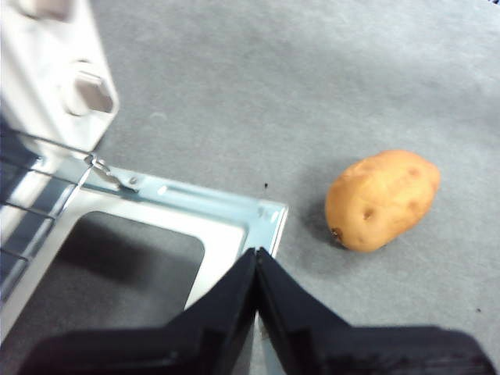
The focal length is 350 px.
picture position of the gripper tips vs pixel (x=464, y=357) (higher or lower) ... Higher.
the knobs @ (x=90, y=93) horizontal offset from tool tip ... Left 11.1 centimetres.
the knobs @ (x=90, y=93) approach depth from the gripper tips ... 13.9 centimetres.
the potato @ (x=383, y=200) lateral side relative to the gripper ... Right.
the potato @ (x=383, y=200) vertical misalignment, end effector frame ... Down 2.2 centimetres.
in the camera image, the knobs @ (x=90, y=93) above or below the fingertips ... Above.
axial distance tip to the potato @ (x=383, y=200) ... 12.0 centimetres.
